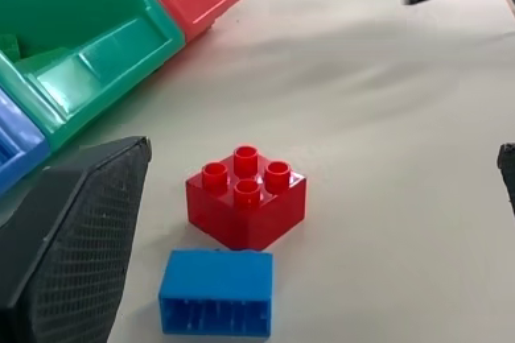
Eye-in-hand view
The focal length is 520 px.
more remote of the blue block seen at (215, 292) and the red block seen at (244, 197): The red block
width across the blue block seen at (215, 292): 1.2 inches
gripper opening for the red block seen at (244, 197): 1.6 inches
